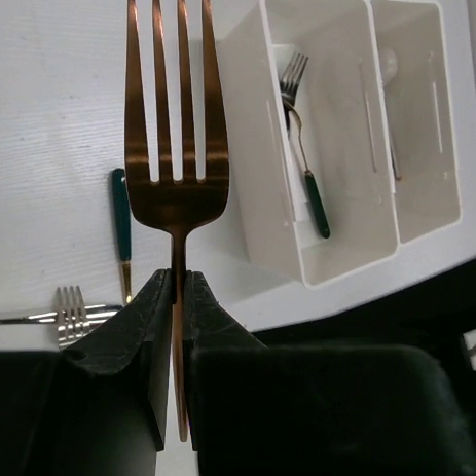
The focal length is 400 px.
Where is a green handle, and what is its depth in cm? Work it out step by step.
Pixel: (118, 185)
Endpoints: (118, 168), (125, 260)
Apparent span = √((125 - 118)² + (260 - 168)²) = 92 px
Physical span ≈ 8.3 cm
Distance = focal length · physical span / apparent span = 400 · 8.3 / 92 = 36.1 cm
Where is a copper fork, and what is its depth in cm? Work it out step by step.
Pixel: (173, 206)
Endpoints: (134, 217), (222, 212)
Apparent span = √((222 - 134)² + (217 - 212)²) = 88 px
Physical span ≈ 2.7 cm
Distance = focal length · physical span / apparent span = 400 · 2.7 / 88 = 12.3 cm
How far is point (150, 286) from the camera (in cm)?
12.3
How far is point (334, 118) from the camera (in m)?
0.46
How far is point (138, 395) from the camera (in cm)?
6.5
